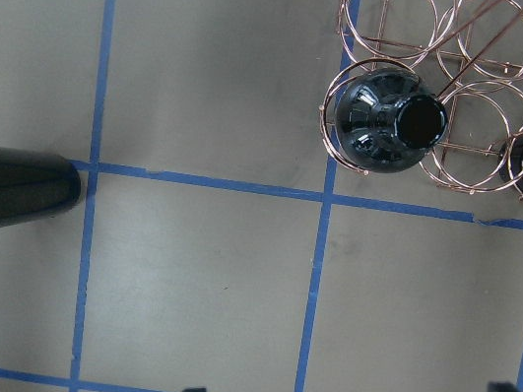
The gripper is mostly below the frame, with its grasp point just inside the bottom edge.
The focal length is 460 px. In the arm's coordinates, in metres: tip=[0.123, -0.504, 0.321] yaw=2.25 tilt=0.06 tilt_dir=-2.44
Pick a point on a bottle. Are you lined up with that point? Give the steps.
Bottle: pixel (35, 184)
Where the gripper would land: (323, 266)
Gap right in the picture: about -0.252 m
Gap up in the picture: about 0.089 m
Picture right, in the arm's axes = (cos(yaw), sin(yaw)) = (cos(2.25), sin(2.25)) = (-0.628, 0.778)
Picture up, in the arm's axes = (-sin(yaw), cos(yaw)) = (-0.778, -0.628)
Move = gap right * picture right + gap up * picture up = -0.252 * (-0.628, 0.778) + 0.089 * (-0.778, -0.628) = (0.089, -0.252) m
Target = tip + move = (0.123, -0.504) + (0.089, -0.252) = (0.212, -0.756) m
Length of the move = sqrt(0.089^2 + (-0.252)^2) = 0.267 m
Lined up (within 0.02 m)? 0.267 >= 0.02, so no
